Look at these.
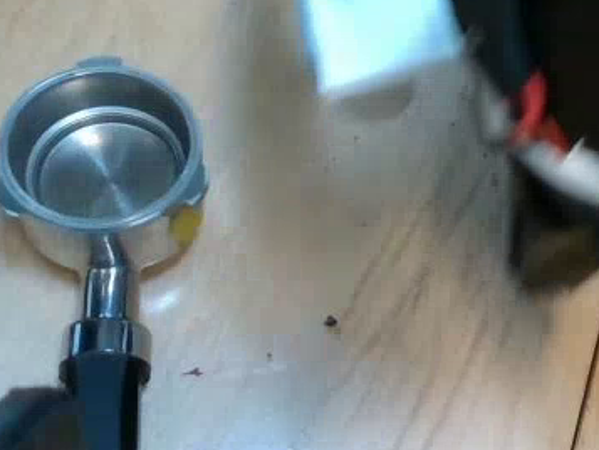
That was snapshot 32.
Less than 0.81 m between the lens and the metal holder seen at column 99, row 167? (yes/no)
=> yes
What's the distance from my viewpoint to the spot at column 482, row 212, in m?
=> 0.358
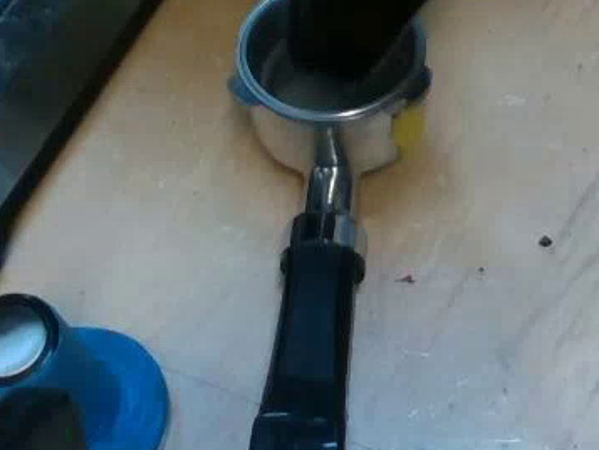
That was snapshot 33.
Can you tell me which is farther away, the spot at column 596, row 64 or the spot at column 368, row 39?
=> spot at column 596, row 64
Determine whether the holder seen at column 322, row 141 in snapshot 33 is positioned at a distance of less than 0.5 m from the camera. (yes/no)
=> yes
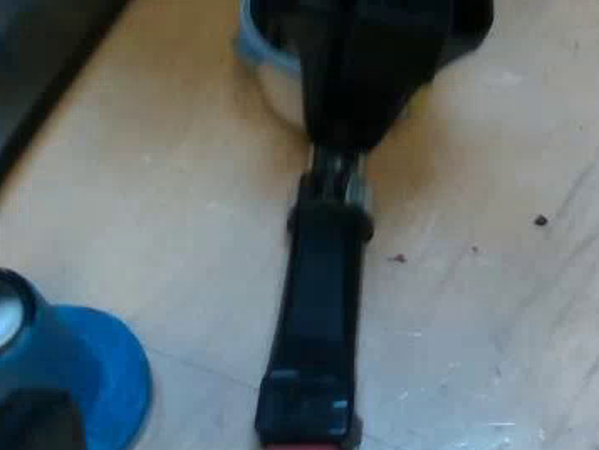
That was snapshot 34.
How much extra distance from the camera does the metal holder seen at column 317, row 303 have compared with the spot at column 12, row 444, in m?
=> 0.178
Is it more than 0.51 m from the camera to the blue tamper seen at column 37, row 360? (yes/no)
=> no
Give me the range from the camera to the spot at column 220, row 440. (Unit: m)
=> 0.293
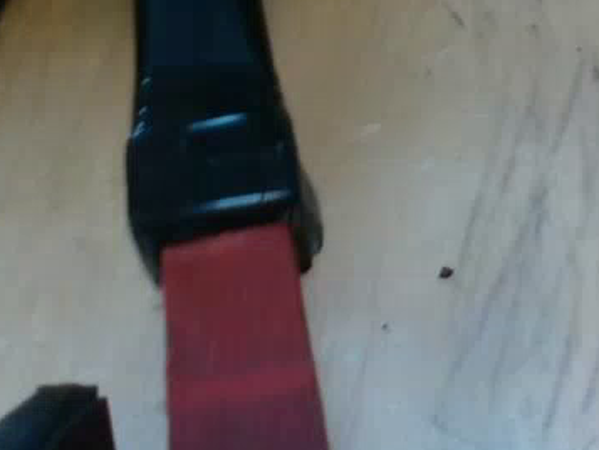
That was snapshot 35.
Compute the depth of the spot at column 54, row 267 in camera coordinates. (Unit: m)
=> 0.308
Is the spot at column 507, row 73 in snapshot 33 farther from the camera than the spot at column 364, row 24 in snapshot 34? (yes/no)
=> yes
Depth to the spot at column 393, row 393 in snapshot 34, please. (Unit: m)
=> 0.295
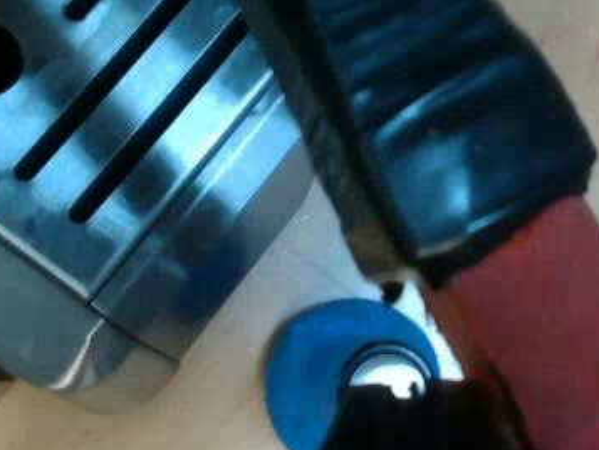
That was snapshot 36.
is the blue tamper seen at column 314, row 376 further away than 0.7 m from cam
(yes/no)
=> no
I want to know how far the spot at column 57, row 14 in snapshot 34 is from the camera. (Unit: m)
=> 0.313
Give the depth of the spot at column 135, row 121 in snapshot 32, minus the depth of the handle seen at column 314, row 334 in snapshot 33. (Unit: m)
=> 0.048
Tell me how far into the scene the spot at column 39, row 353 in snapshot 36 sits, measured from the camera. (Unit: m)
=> 0.235
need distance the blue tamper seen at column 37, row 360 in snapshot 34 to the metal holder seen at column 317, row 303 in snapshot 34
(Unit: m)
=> 0.075
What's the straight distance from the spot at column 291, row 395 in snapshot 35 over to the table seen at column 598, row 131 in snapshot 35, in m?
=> 0.193
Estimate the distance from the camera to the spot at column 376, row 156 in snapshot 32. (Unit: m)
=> 0.363
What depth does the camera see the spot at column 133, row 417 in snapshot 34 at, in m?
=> 0.285
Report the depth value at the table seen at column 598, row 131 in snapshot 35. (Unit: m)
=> 0.300
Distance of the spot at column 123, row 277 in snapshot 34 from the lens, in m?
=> 0.317
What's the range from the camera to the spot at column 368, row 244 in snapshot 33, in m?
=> 0.328
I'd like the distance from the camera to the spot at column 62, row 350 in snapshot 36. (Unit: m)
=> 0.235
